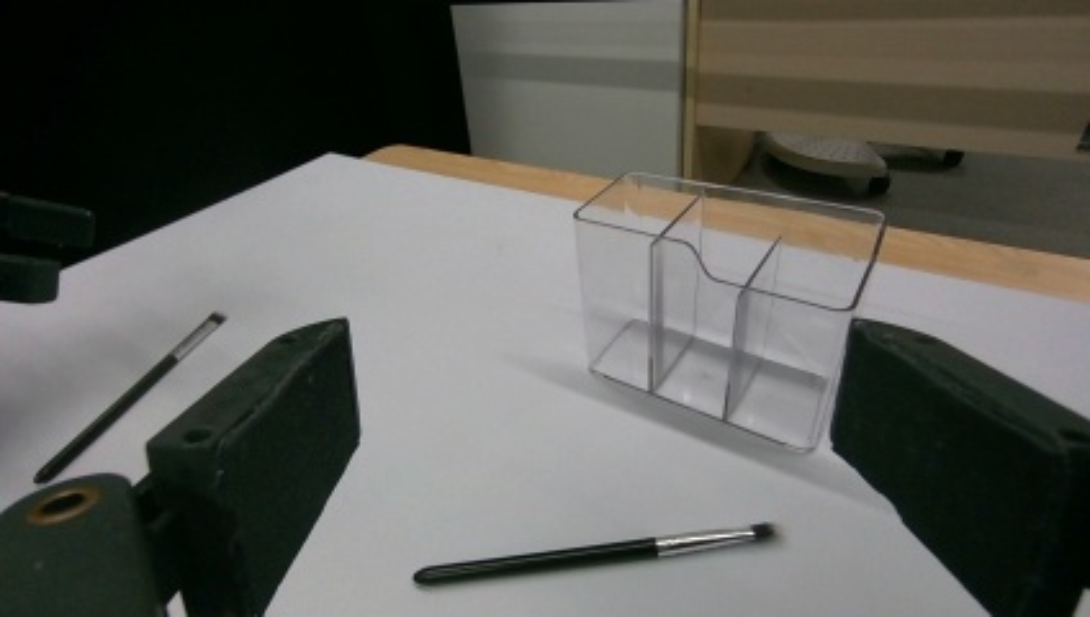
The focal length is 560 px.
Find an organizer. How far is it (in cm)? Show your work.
Position in the image: (723, 361)
Opposite edges: (675, 403), (740, 189)
Size in pixels = √((740 − 675)² + (403 − 189)²) = 224 px
Real size ≈ 11.4 cm
Depth = focal length × real size / size in pixels = 560 × 11.4 / 224 = 28.5 cm
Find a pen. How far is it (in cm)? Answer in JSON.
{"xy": [687, 543], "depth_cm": 23.1}
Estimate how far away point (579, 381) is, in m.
0.321
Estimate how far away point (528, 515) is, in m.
0.253
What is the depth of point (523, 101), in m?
1.741
